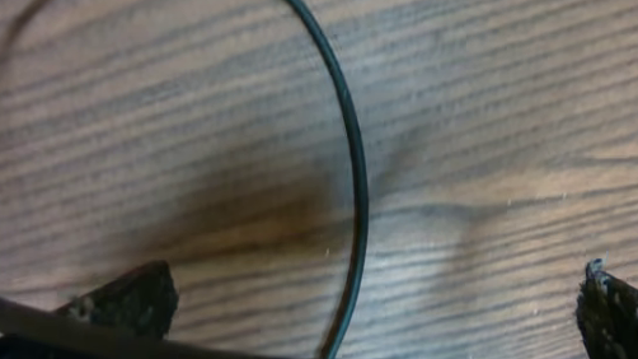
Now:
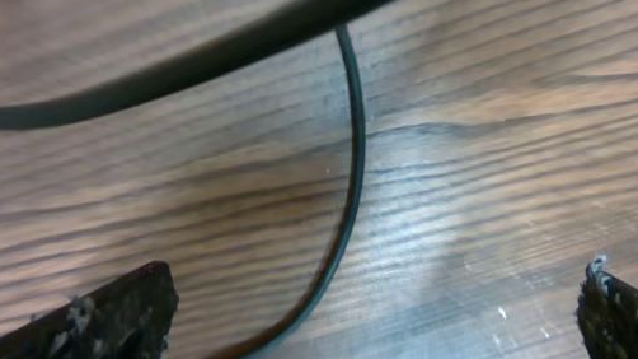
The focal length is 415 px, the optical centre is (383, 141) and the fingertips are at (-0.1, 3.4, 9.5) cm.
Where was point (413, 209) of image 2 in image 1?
[417, 296]
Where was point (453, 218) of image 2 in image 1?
[458, 306]
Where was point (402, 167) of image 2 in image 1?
[405, 250]
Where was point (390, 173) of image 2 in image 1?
[393, 257]
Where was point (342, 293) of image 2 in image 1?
out of view
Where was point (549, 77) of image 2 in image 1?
[557, 158]
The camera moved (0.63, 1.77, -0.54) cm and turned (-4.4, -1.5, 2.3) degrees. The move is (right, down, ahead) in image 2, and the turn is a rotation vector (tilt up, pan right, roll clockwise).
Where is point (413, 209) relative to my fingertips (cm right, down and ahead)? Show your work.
Same point in image 1: (417, 296)
Lens distortion: small
Without the rotation = (417, 296) rotated by (4.4, 1.5, -2.3) degrees = (432, 259)
Disparity in y = 259 − 209 = 50 px
Pixels from centre = 259 − 141 = 118 px
Depth = (focal length × move down − pixels from centre × move ahead) / disparity = (415 × 1.77 − 118 × (-0.54)) / 50 = (734.55 − (-63.72)) / 50 = 798.27 / 50 = 16.0 cm
Right of the camera = (x − centre x) × depth / focal length = (413 − 383) × 16.0 / 415 = 1.2 cm
Down from the camera = (y − centre y) × depth / focal length = (209 − 141) × 16.0 / 415 = 2.6 cm
Offset = (right, down, depth) − fingertips = (1.2, 2.6, 16.0) − (-0.1, 3.4, 9.5) = (1.3, -0.8, 6.5) cm
If I closed now, would that point be between the fingertips? no
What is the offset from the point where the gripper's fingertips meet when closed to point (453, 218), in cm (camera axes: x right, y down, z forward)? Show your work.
Same point in image 1: (458, 306)
Lens distortion: small
Without the rotation = (458, 306) rotated by (4.4, 1.5, -2.3) degrees = (473, 268)
Disparity in y = 268 − 218 = 50 px
Pixels from centre = 268 − 141 = 127 px
Depth = (focal length × move down − pixels from centre × move ahead) / disparity = (415 × 1.77 − 127 × (-0.54)) / 50 = (734.55 − (-68.58)) / 50 = 803.13 / 50 = 16.1 cm
Right of the camera = (x − centre x) × depth / focal length = (453 − 383) × 16.1 / 415 = 2.7 cm
Down from the camera = (y − centre y) × depth / focal length = (218 − 141) × 16.1 / 415 = 3.0 cm
Offset = (right, down, depth) − fingertips = (2.7, 3.0, 16.1) − (-0.1, 3.4, 9.5) = (2.8, -0.4, 6.6) cm
If I closed now, would that point be between the fingertips? no
